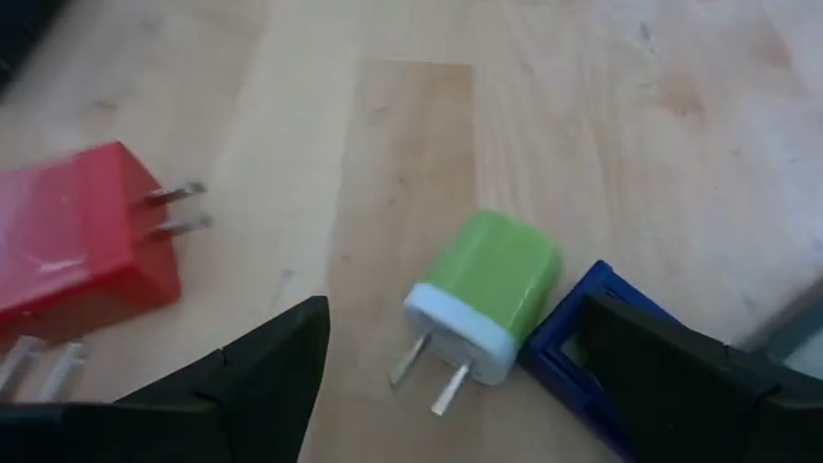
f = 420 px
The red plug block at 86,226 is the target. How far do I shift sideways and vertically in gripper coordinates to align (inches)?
3.8 inches to the left / 0.8 inches up.
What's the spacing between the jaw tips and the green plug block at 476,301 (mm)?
12 millimetres.
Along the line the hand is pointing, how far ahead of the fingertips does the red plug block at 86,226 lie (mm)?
5 millimetres.
